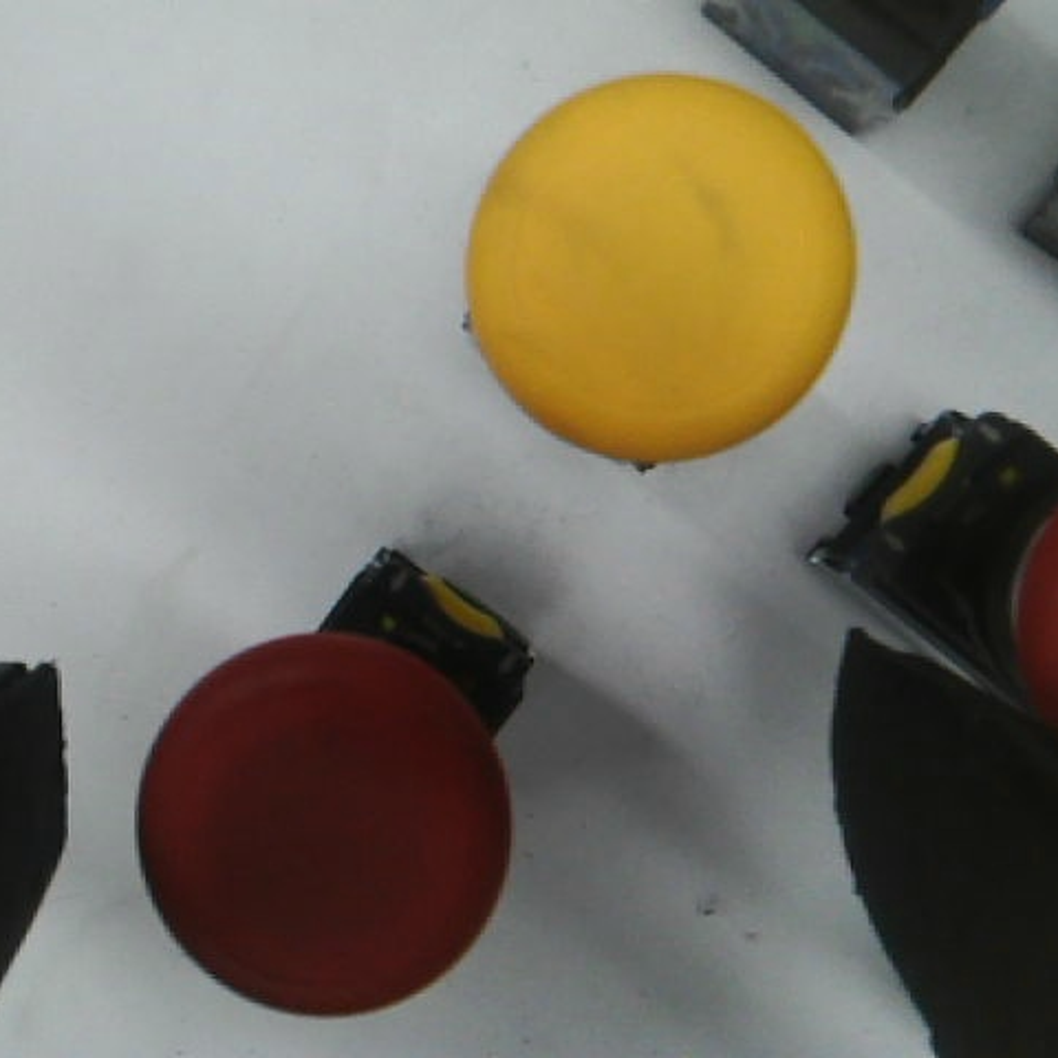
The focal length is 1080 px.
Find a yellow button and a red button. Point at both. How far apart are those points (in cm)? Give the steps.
Yellow button: pixel (664, 265), depth ≈ 10.5 cm
Red button: pixel (325, 823), depth ≈ 10.9 cm
Offset in the image plane ≈ 6.5 cm
Depth offset = 10.9 − 10.5 = 0.4 cm
Total distance = √(offset in the image plane² + depth offset²) = √(6.5² + 0.4²) = 6.5 cm
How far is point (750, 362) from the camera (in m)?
0.105
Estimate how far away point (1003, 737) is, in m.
0.080
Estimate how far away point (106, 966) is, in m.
0.189
